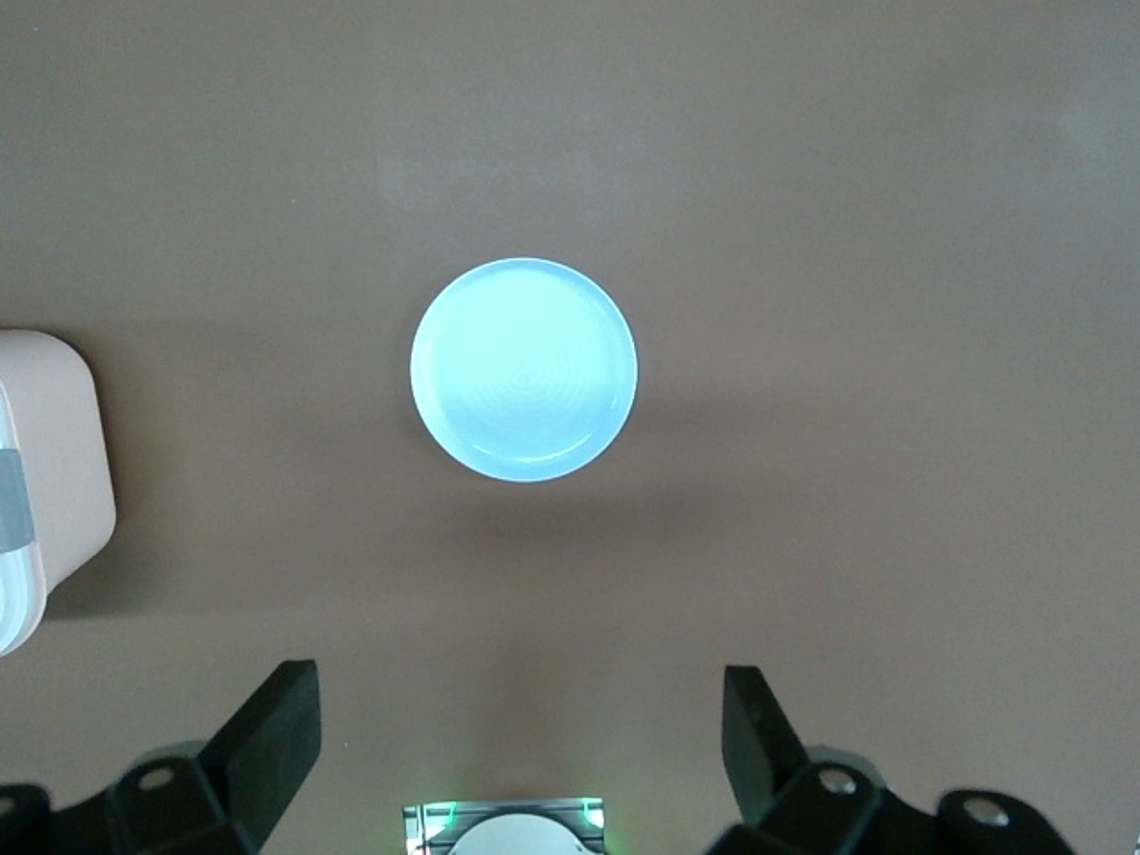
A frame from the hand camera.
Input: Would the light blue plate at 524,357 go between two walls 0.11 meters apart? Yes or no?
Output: No.
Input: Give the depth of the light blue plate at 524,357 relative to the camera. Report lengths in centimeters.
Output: The light blue plate at 524,357 sits about 58.0 centimeters away.
